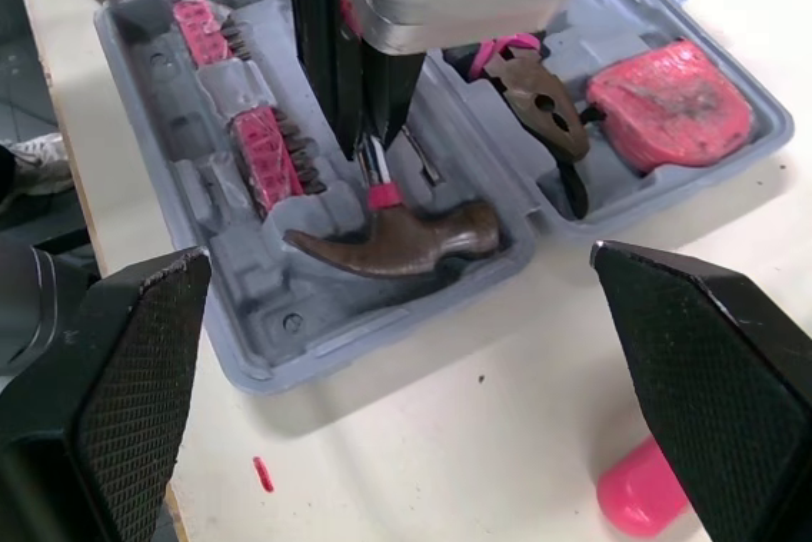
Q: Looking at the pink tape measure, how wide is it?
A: 58 mm
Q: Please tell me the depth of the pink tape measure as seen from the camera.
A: 229 mm
